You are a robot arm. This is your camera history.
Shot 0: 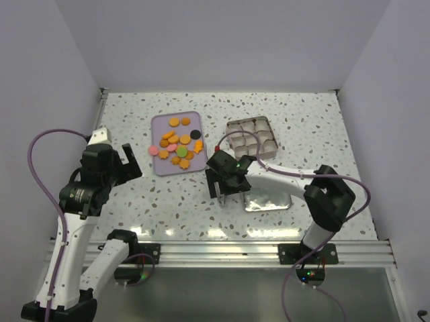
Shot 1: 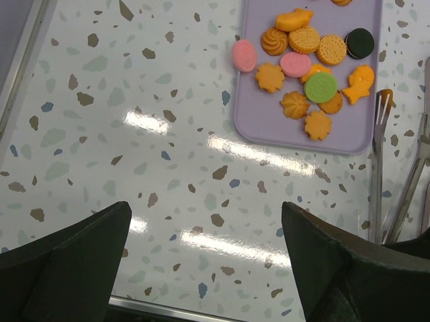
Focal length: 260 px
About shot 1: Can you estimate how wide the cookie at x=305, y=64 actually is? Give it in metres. 0.045 m
